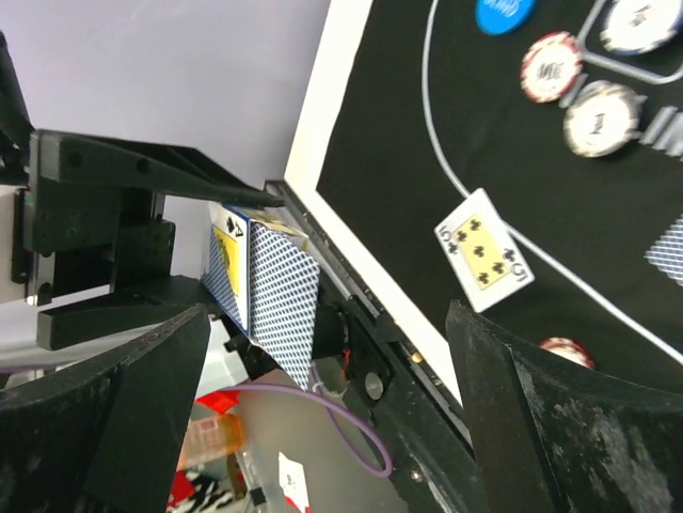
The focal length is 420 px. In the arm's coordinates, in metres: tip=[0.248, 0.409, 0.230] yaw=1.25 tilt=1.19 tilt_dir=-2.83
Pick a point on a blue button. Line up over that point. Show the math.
Blue button: at (498, 16)
Going straight down, the gripper lands at: (608, 280)
Offset right in the image ≈ -0.073 m
Offset up in the image ≈ 0.198 m
Image right, in the arm's axes = (cos(yaw), sin(yaw)) = (cos(1.25), sin(1.25)) = (0.315, 0.949)
Image up, in the arm's axes = (-sin(yaw), cos(yaw)) = (-0.949, 0.315)
Move = offset right · image right + offset up · image up = -0.073 · (0.315, 0.949) + 0.198 · (-0.949, 0.315) = (-0.211, -0.007) m
New position = tip + move = (0.248, 0.409) + (-0.211, -0.007) = (0.037, 0.402) m
Distance to move = √((-0.211)² + (-0.007)²) = 0.211 m
Lined up to begin with (within 0.02 m)? 0.211 ≥ 0.02, so no
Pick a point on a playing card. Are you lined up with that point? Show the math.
Playing card: at (492, 269)
Going straight down, the gripper lands at: (608, 280)
Offset right in the image ≈ -0.089 m
Offset up in the image ≈ 0.003 m
Image right, in the arm's axes = (cos(yaw), sin(yaw)) = (cos(1.25), sin(1.25)) = (0.315, 0.949)
Image up, in the arm's axes = (-sin(yaw), cos(yaw)) = (-0.949, 0.315)
Move = offset right · image right + offset up · image up = -0.089 · (0.315, 0.949) + 0.003 · (-0.949, 0.315) = (-0.031, -0.084) m
New position = tip + move = (0.248, 0.409) + (-0.031, -0.084) = (0.217, 0.325) m
Distance to move = √((-0.031)² + (-0.084)²) = 0.090 m
Lined up (within 0.02 m)? 0.090 ≥ 0.02, so no
